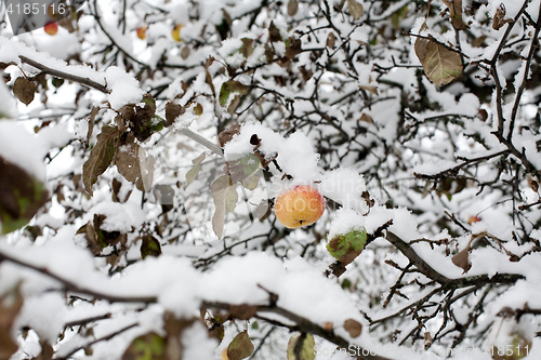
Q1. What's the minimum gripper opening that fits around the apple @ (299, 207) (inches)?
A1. about 2.3 inches

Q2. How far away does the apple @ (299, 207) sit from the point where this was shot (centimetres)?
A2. about 48.0 centimetres

